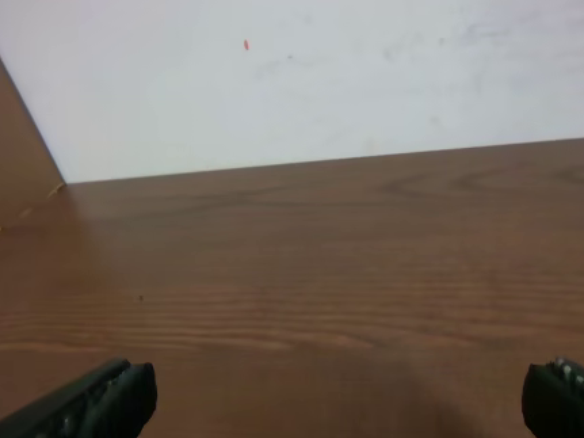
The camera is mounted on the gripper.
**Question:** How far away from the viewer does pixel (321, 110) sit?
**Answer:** It's roughly 596 mm from the lens.

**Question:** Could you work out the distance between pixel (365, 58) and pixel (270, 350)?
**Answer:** ~385 mm

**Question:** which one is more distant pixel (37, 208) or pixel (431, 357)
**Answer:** Pixel (37, 208) is more distant.

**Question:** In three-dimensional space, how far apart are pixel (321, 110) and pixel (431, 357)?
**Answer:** ~390 mm

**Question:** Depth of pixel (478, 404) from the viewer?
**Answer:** I'd say 257 mm.

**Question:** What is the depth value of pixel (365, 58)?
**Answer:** It's about 550 mm away.

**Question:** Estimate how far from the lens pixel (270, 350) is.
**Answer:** About 337 mm.

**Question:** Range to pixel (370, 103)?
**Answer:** I'd say 576 mm.

